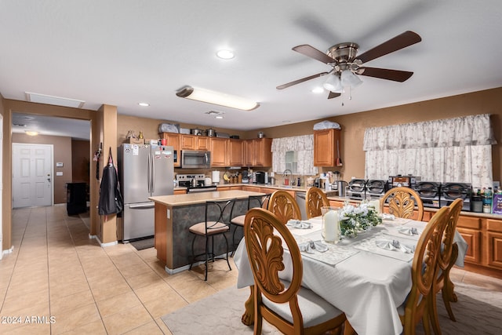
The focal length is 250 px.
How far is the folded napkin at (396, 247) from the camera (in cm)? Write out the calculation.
Endpoints: (375, 243), (412, 249)
Physical size ≈ 25.4 cm
Size in the image = √((412 - 375)² + (249 - 243)²) = 37 px
Distance = focal length · physical size / size in the image = 250 · 25.4 / 37 = 171.6 cm
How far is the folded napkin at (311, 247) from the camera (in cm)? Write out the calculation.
Endpoints: (298, 247), (328, 247)
Physical size ≈ 19.8 cm
Size in the image = 328 - 298 = 30 px
Distance = focal length · physical size / size in the image = 250 · 19.8 / 30 = 165.0 cm
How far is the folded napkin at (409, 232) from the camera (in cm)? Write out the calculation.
Endpoints: (398, 232), (417, 231)
Physical size ≈ 16.3 cm
Size in the image = √((417 - 398)² + (232 - 231)²) = 19 px
Distance = focal length · physical size / size in the image = 250 · 16.3 / 19 = 214.5 cm
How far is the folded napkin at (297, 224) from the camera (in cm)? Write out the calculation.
Endpoints: (286, 223), (312, 226)
Physical size ≈ 23.8 cm
Size in the image = √((312 - 286)² + (226 - 223)²) = 26 px
Distance = focal length · physical size / size in the image = 250 · 23.8 / 26 = 228.8 cm
